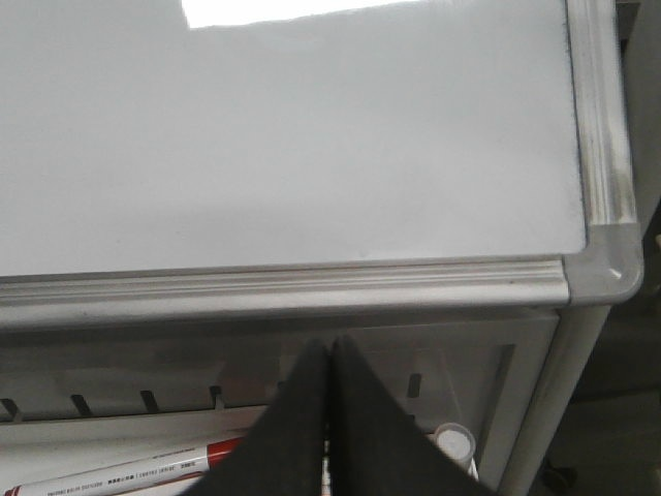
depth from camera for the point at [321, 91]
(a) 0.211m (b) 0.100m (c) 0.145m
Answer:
(a) 0.211m
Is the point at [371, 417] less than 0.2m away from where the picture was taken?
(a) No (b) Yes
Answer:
(b) Yes
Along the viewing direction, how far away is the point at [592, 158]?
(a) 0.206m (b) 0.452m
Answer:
(a) 0.206m
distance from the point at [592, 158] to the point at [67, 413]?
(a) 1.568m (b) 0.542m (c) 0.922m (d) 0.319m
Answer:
(d) 0.319m
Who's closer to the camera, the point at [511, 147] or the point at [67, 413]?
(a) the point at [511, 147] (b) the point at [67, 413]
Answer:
(a) the point at [511, 147]
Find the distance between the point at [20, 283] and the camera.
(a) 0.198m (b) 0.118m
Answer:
(a) 0.198m
